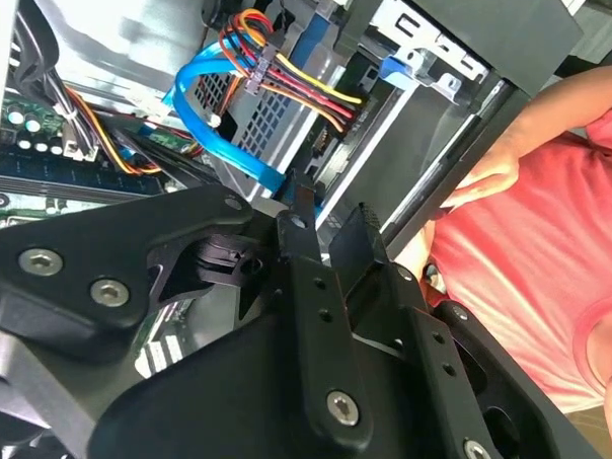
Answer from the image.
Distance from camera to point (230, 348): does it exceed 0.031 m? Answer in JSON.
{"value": true}
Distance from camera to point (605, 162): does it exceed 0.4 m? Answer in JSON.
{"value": true}
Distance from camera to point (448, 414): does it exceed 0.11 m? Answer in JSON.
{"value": false}
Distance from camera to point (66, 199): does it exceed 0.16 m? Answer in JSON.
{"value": true}
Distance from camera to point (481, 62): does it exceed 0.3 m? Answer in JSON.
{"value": false}
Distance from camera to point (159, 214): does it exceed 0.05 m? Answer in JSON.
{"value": true}
